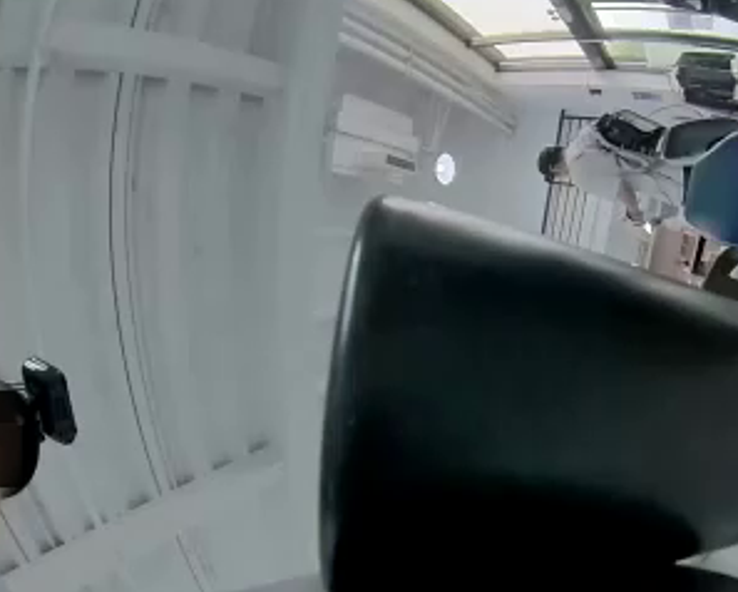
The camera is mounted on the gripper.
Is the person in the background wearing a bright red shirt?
No, the clothing is light-coloured.

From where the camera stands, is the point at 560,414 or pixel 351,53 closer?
the point at 560,414

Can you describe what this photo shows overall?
The view is of an indoor room, turned on its side, with a large dark, smooth object blocking much of the middle and lower right. Pale ribbed panels fill the left side, and a person in light clothing is in the background at the upper right. Windows run along the top right, and a white box-shaped unit is mounted on the far wall.

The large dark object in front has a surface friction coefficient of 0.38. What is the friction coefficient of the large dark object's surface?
0.38

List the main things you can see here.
Large dark object, person, windows, white wall unit, round light, pale ribbed panels, blue chair back

